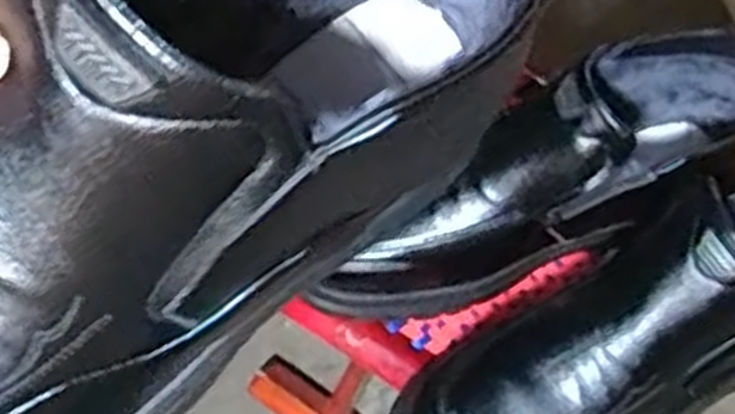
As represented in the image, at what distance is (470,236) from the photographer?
0.585m

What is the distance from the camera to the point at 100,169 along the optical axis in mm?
242

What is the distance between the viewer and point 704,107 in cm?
64.4

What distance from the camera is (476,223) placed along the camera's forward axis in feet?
1.898

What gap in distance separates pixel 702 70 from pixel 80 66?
456 millimetres

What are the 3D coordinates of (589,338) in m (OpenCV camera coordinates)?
(0.119, 0.071, 0.531)

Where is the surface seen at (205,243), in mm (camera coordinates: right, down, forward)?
(-44, 10, 262)

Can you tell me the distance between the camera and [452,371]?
1.832 ft

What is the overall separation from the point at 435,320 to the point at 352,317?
2.18 inches

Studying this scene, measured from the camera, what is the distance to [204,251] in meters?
0.264

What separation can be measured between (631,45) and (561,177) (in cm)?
8.7

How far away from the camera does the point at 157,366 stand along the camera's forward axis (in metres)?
0.312

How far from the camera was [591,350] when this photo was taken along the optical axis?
526 millimetres

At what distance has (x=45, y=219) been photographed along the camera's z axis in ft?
0.819

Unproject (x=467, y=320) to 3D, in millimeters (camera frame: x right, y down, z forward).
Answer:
(65, 74, 638)
